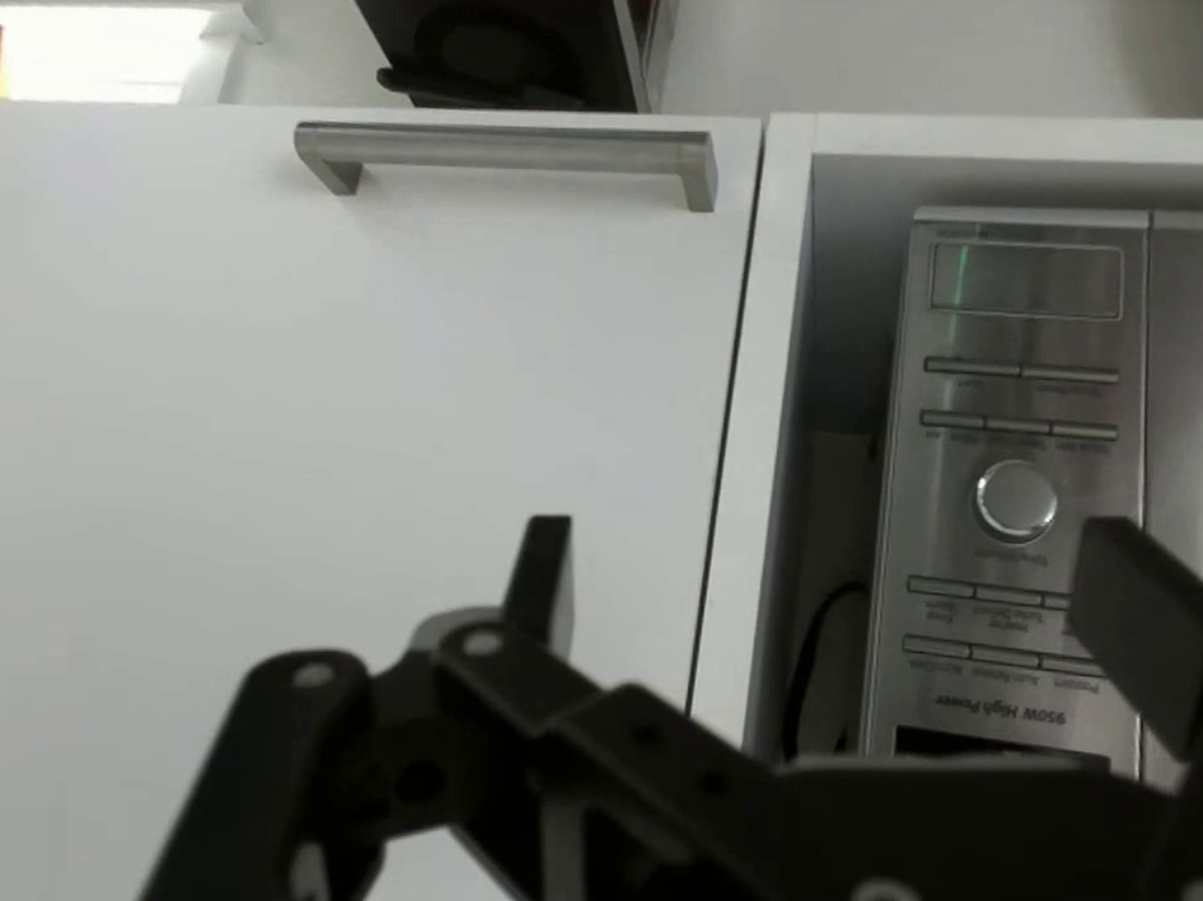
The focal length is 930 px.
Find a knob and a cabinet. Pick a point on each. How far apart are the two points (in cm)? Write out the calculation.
Knob: at (1015, 500), depth ≈ 32.5 cm
Cabinet: at (267, 393), depth ≈ 38.2 cm
Gap across the image ≈ 28.6 cm
Depth gap = 38.2 - 32.5 = 5.7 cm
Distance = sqrt(gap across the image^2 + depth gap^2) = sqrt(28.6^2 + 5.7^2) = 29.2 cm
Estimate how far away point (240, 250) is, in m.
0.40
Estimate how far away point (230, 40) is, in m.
0.95
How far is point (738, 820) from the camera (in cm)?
7.8
